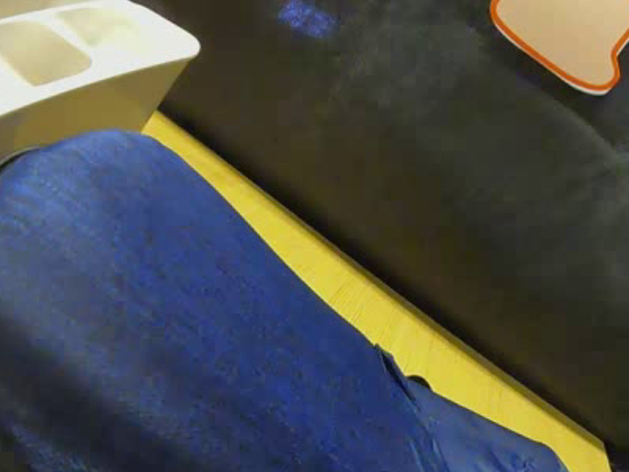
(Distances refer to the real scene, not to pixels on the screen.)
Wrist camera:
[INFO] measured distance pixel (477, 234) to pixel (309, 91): 10.0in
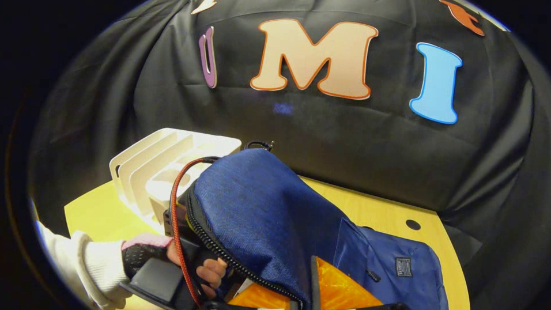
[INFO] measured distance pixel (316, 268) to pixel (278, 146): 21.8in
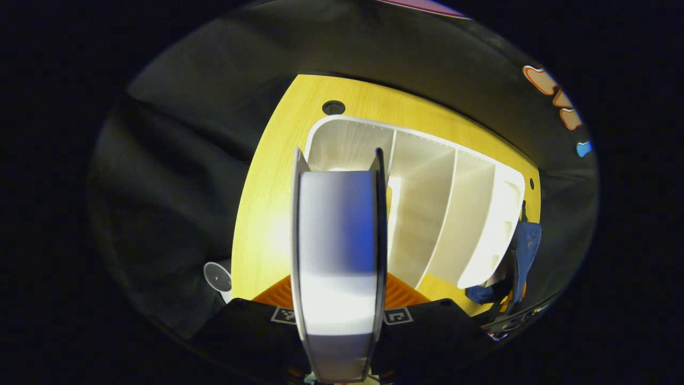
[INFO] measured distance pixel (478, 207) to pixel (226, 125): 24.9in
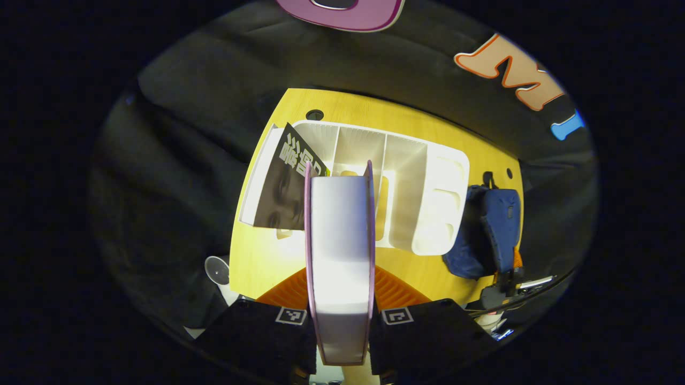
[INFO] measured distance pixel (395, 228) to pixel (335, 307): 13.6in
